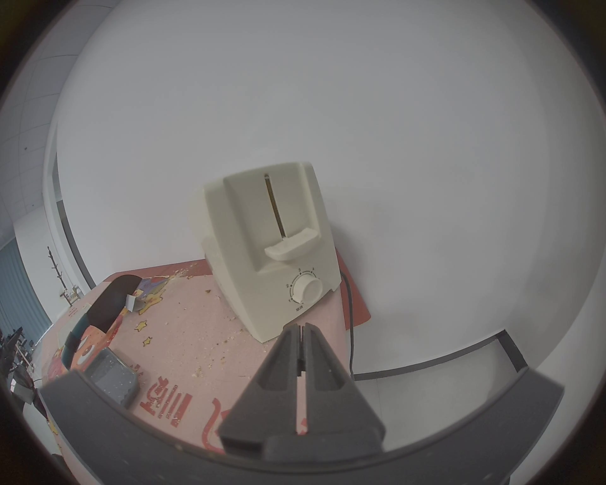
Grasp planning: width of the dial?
around 0.03 m

